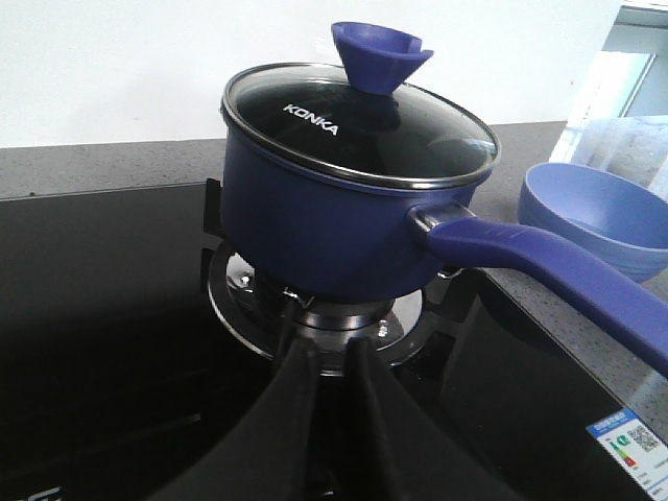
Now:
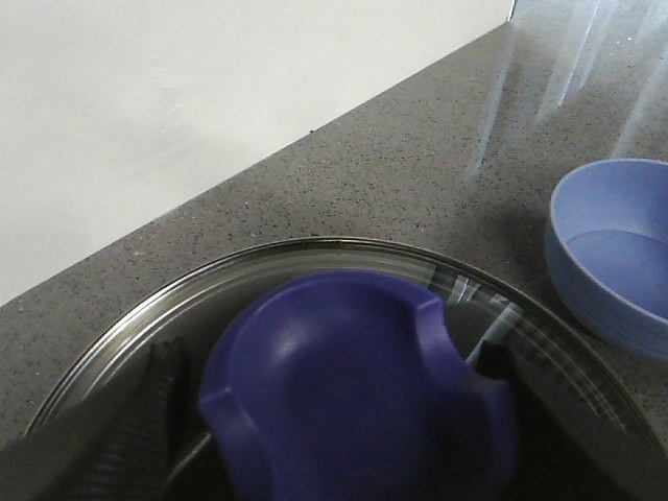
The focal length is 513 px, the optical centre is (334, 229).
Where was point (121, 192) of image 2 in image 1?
hidden
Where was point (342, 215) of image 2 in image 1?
hidden
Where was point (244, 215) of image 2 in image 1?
hidden
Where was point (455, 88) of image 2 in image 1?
[504, 136]
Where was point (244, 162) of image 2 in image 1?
hidden
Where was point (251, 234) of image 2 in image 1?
hidden
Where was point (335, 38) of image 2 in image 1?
[424, 66]
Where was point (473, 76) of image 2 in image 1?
[520, 134]
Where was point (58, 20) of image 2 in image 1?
out of view
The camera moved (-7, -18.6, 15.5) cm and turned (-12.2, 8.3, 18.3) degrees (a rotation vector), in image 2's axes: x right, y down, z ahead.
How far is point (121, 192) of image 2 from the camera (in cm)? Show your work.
In image 1: hidden, so can't triangulate
Depth by eye ≈ 36.4 cm
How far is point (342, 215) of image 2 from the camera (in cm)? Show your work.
In image 1: hidden, so can't triangulate
Depth by eye ≈ 41.1 cm
